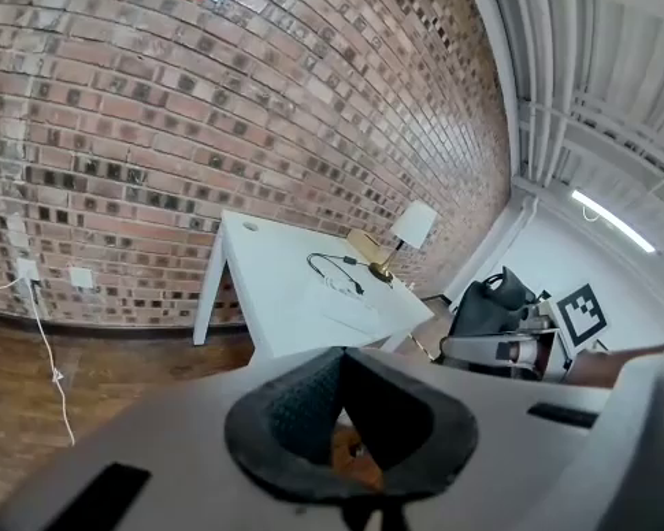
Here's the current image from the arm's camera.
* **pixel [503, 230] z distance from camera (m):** 3.007
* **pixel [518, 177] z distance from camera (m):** 2.262
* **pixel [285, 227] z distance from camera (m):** 0.849
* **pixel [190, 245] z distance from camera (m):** 0.702
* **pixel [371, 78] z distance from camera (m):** 0.619
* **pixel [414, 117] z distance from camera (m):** 0.840
